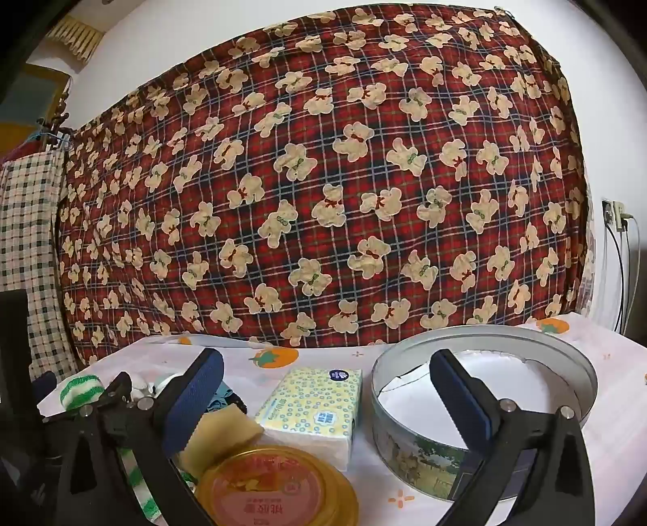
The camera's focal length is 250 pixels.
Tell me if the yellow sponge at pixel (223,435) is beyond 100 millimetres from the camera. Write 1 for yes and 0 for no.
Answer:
1
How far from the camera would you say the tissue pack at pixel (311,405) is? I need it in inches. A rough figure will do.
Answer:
8 inches.
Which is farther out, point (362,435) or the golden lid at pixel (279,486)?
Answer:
The more distant is point (362,435).
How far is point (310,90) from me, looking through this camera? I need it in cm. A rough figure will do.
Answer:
It's 38 centimetres away.
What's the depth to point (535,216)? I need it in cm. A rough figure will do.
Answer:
I'd estimate 38 centimetres.
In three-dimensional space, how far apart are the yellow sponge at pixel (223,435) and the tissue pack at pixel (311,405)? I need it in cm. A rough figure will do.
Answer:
That's roughly 9 centimetres.
